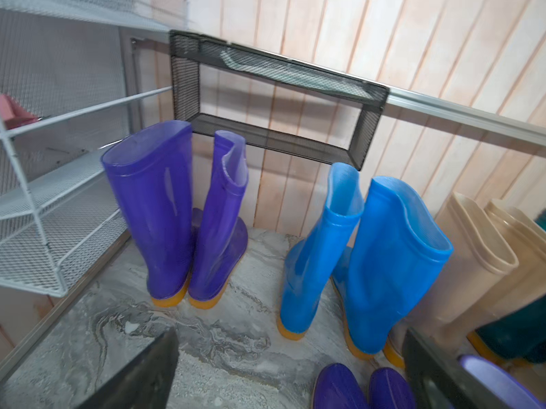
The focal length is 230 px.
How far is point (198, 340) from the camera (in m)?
0.374
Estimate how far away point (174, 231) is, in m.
0.351
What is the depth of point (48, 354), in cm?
31.9
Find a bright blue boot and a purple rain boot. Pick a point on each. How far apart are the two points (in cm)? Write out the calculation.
Bright blue boot: pixel (385, 273), depth: about 31.3 cm
Purple rain boot: pixel (222, 242), depth: about 32.2 cm
Difference across the image: about 22.7 cm
Depth difference = 32.2 - 31.3 = 0.9 cm
Total distance = sqrt(difference across the image^2 + depth difference^2) = sqrt(22.7^2 + 0.9^2) = 22.7 cm
